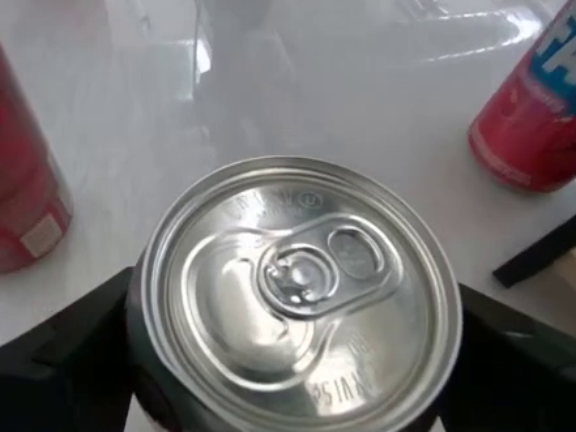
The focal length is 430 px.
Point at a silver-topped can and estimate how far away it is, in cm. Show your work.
Pixel: (294, 306)
Endpoints: (128, 308), (460, 305)
Size in the image = √((460 - 128)² + (308 - 305)²) = 332 px
Real size ≈ 6.1 cm
Depth = focal length × real size / size in the image = 430 × 6.1 / 332 = 7.9 cm
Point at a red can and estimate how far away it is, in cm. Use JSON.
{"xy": [575, 99], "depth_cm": 20.1}
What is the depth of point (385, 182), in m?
0.25
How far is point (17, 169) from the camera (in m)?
0.16
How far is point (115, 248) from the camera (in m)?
0.22
